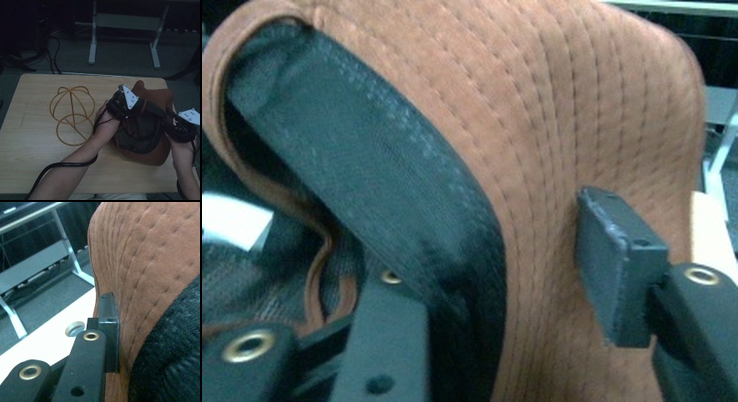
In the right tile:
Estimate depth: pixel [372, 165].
Approx. 0.074 m.
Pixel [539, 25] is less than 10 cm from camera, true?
Yes.
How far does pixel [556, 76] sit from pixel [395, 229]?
Approx. 0.051 m.
